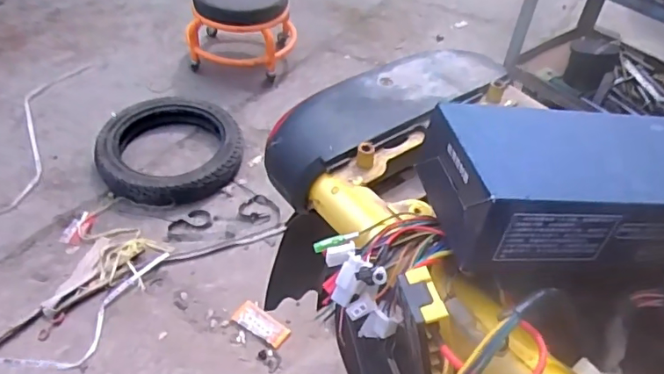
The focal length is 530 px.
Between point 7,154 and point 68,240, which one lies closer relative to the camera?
point 68,240

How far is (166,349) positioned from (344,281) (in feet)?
2.295

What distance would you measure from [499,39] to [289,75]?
724mm

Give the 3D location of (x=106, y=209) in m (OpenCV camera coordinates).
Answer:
(-0.502, 0.050, 1.185)

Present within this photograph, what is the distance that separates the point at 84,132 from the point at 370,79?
3.522 feet

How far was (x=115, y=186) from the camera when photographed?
1185 millimetres

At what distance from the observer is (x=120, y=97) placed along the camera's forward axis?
57.18 inches

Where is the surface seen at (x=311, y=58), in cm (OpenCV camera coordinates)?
(-6.3, -39.1, 161.4)

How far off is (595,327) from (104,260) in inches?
37.66

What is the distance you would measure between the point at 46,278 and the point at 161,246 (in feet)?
0.758

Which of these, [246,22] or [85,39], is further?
[85,39]

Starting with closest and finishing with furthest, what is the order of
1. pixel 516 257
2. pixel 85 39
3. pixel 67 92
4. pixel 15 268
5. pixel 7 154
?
1. pixel 516 257
2. pixel 15 268
3. pixel 7 154
4. pixel 67 92
5. pixel 85 39

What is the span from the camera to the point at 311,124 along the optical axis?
464 millimetres

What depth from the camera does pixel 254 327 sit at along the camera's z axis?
99.3cm

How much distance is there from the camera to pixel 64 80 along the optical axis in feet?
4.863

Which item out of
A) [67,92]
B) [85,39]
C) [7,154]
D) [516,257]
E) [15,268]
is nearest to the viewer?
[516,257]

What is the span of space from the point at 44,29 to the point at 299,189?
1.542 meters

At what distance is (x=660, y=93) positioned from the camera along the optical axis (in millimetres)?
1355

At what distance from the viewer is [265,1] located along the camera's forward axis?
1.460 metres

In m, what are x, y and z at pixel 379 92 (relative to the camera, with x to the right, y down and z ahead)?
(0.045, -0.089, 0.500)

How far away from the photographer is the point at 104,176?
120.0cm

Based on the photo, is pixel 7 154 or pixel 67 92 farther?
pixel 67 92

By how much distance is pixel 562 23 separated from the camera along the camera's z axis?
5.977ft
